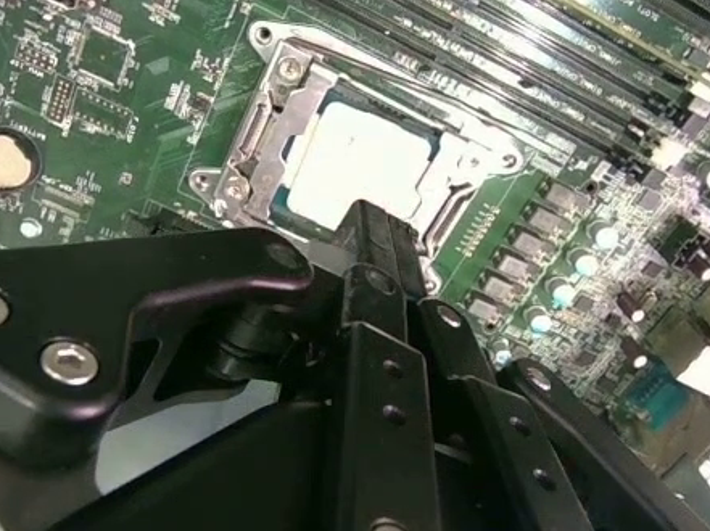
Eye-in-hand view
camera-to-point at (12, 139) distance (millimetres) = 218
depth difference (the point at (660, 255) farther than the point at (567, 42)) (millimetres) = 36
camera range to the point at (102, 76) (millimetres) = 214
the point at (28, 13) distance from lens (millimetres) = 205
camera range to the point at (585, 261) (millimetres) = 239
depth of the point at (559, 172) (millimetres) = 232
